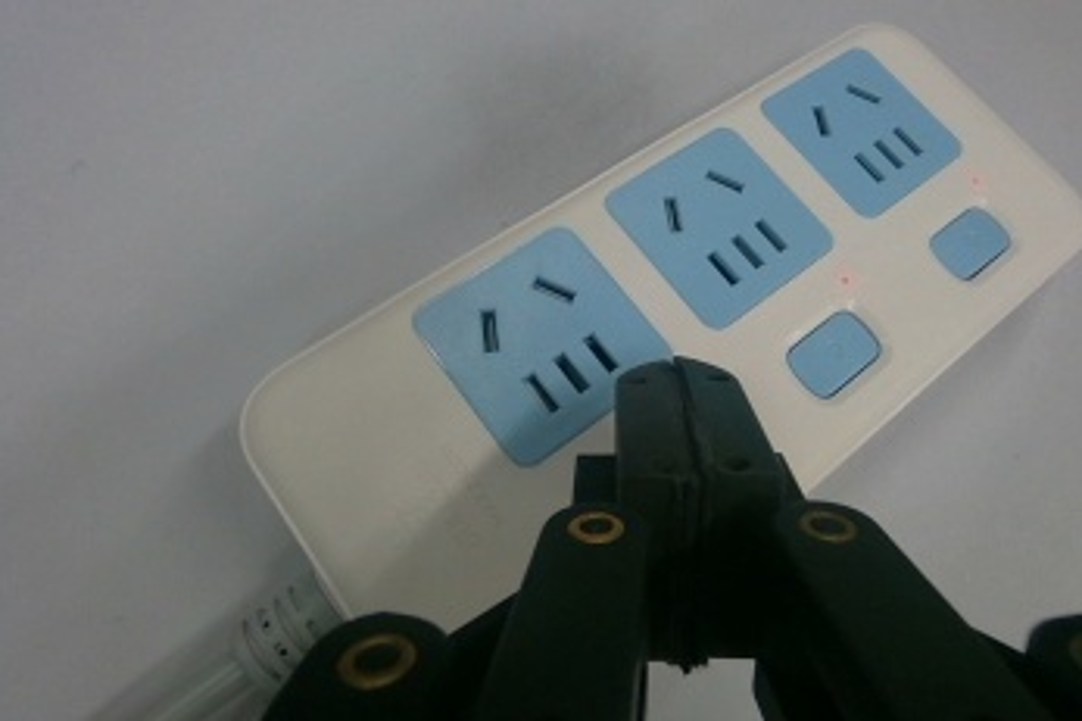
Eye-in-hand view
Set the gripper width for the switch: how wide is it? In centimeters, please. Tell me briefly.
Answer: That'd be about 1.1 cm.
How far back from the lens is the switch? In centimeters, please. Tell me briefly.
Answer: Maybe 12.5 cm.
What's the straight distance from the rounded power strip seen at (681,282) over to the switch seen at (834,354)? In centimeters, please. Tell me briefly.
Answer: Looks like 3.1 cm.
